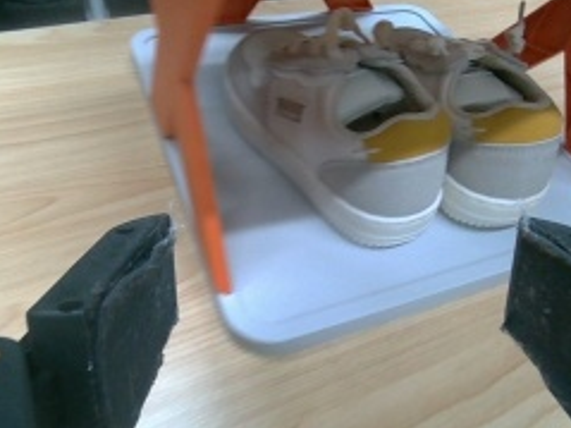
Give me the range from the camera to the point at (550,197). Somewhere near 11.6 in.
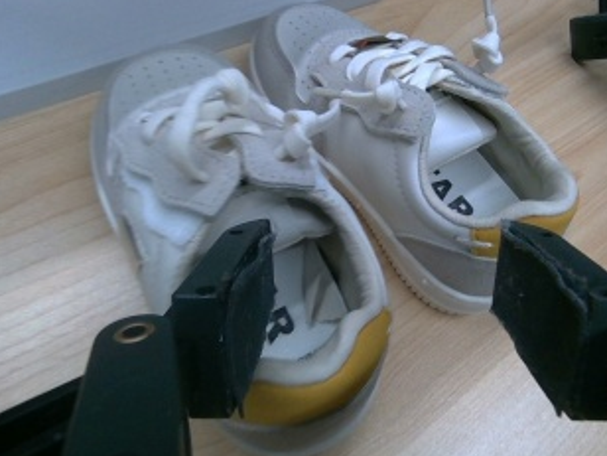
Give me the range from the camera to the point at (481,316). Somewhere near 6.8 in.
